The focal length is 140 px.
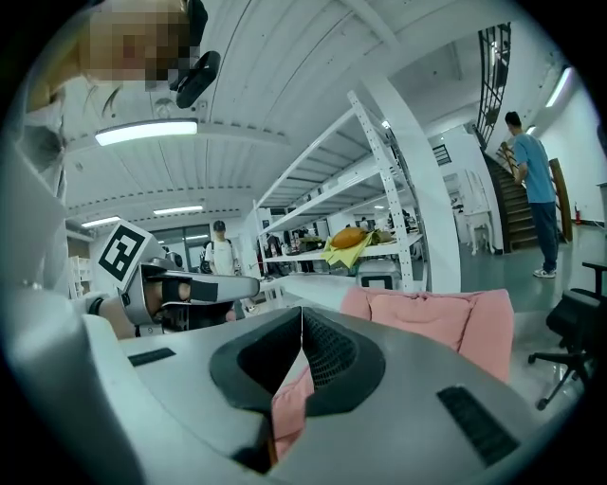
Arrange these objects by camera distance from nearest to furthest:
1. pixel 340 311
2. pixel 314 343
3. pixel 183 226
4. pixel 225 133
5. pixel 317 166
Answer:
pixel 314 343, pixel 340 311, pixel 317 166, pixel 225 133, pixel 183 226

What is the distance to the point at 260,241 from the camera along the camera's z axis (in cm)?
216.8

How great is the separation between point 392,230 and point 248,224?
4.830 m

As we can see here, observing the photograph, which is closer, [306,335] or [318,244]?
[306,335]

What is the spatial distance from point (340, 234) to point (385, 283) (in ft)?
1.695

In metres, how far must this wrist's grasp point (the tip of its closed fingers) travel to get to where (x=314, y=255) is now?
1.039

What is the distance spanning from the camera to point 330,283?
1.545 metres

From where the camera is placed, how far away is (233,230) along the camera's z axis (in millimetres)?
4614

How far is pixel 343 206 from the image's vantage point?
149.8 cm

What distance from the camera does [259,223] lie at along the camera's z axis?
2.206 m

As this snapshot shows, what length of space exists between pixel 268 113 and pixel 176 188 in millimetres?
2595

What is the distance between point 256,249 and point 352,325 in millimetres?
5180

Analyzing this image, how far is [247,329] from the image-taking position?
0.070 metres

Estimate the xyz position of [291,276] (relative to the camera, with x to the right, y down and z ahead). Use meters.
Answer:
(-0.188, 0.573, 2.226)

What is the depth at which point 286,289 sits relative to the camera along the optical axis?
1.659 m

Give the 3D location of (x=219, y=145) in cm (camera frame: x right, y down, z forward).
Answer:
(-130.4, -147.5, 179.7)

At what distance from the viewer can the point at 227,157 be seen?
213.8 cm

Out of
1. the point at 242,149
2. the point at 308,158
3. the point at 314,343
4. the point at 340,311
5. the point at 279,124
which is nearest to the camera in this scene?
the point at 314,343

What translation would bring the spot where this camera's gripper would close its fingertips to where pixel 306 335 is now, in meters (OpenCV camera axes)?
(0.010, 0.020, -0.010)

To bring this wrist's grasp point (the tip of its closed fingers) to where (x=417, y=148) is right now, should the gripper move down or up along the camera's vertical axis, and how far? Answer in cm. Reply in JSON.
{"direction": "up", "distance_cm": 71.2}

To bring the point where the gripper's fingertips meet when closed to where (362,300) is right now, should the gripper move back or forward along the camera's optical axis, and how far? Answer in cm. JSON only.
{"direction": "forward", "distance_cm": 46.6}

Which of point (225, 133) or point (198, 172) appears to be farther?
point (198, 172)

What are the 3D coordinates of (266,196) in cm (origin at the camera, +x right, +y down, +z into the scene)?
(-47.3, -56.5, 178.0)

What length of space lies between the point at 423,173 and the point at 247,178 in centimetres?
323.8

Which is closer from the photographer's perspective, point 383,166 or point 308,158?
point 383,166

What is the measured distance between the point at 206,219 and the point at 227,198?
1.308 meters

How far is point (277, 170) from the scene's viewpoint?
2975 millimetres
